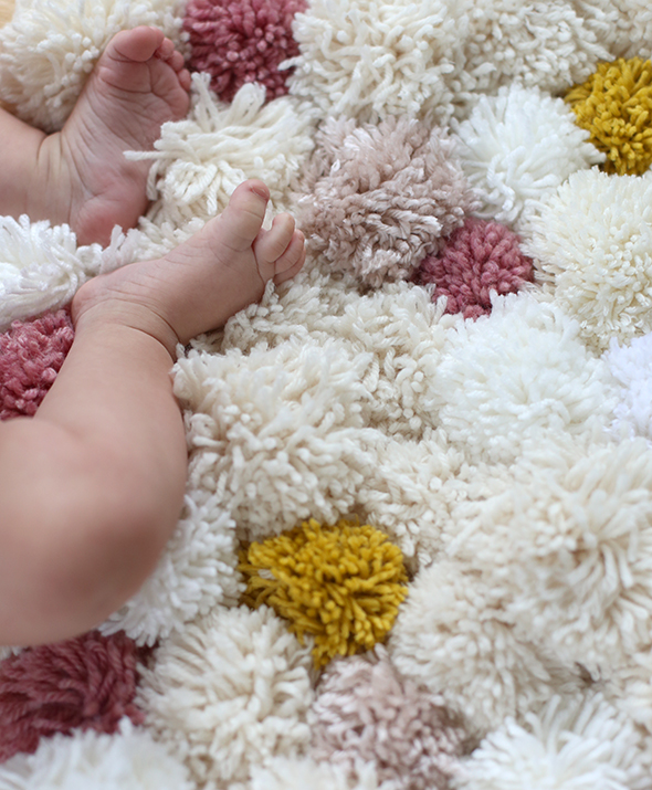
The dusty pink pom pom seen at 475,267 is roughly 5.5 centimetres across.
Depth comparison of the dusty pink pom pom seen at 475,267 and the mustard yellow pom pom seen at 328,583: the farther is the dusty pink pom pom.
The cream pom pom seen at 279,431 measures 9.4 centimetres across.
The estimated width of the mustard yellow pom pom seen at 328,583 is 7.2 centimetres.
